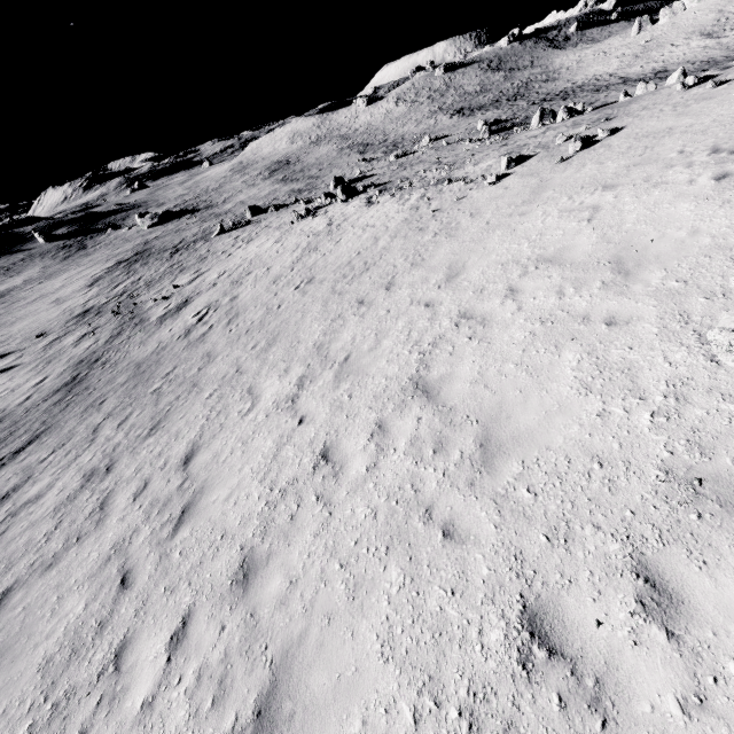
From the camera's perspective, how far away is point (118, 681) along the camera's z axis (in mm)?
5133

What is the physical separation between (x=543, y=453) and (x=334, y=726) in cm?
382

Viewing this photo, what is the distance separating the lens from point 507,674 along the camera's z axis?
3.41 meters

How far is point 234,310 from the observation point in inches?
630

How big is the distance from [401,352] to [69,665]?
302 inches

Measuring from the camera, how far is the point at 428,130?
6138 centimetres

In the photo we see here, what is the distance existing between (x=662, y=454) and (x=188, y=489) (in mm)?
8131

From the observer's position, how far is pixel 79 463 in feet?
34.0

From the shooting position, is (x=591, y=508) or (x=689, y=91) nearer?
(x=591, y=508)

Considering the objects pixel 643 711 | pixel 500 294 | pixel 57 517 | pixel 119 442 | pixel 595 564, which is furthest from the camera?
pixel 119 442

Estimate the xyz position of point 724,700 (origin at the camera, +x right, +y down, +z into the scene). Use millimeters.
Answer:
(2679, 2498, 2752)

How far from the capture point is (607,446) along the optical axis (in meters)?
4.53

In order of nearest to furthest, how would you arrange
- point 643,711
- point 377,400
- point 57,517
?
point 643,711 → point 377,400 → point 57,517

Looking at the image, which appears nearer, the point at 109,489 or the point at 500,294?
the point at 500,294

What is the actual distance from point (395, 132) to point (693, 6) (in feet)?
163

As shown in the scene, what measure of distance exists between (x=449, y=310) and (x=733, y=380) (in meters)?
5.07

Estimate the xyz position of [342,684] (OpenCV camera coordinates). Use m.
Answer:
(-0.27, 3.43, 3.96)

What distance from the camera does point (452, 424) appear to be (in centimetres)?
591

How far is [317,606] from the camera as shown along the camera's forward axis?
473 cm

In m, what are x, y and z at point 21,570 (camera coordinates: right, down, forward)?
(-7.31, 4.30, 7.75)

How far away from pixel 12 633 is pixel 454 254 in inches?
498

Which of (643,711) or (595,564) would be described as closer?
(643,711)

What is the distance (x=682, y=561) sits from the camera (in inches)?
135
